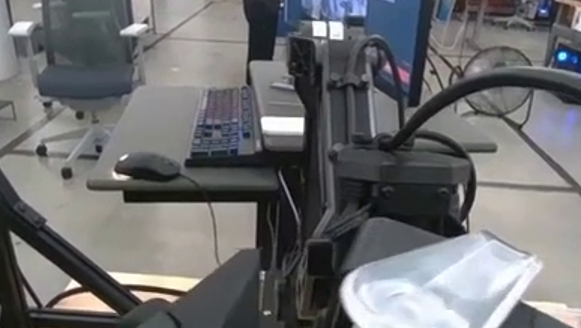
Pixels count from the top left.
(1) Which of these is closer to the viewer: the spot at pixel (562, 259) or the spot at pixel (237, 124)?
Solution: the spot at pixel (237, 124)
(2) Which of these is closer to the viewer: the spot at pixel (120, 32) or the spot at pixel (42, 247)?
Solution: the spot at pixel (42, 247)
(3) Which of these is closer to the viewer: the spot at pixel (128, 157) or the spot at pixel (156, 115)?
Solution: the spot at pixel (128, 157)
(4) How far into the scene is the spot at pixel (364, 301), counting from the camera (centimetres)? No need to be exact. Write numbers in words.
Solution: seven centimetres
